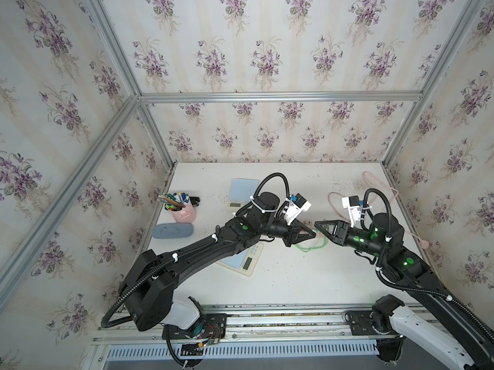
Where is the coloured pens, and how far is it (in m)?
(175, 201), 0.940 m
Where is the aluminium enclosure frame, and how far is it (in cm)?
(419, 97), 96.0 cm
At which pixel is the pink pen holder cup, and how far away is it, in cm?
(187, 214), 92.4 cm
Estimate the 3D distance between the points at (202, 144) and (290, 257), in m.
0.711
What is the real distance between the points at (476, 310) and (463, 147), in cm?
54.8
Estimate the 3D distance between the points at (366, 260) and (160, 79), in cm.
98.7
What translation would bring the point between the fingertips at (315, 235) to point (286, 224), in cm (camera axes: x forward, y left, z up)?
-4.5, 9.1, 4.3
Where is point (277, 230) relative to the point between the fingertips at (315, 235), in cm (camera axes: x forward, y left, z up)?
-5.7, 11.9, 2.7
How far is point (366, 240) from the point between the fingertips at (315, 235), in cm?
15.7
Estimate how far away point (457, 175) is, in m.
0.842
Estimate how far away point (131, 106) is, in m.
0.873
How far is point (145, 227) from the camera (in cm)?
102.0
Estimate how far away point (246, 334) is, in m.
0.731
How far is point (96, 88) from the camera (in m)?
0.756
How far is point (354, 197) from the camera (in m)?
0.649
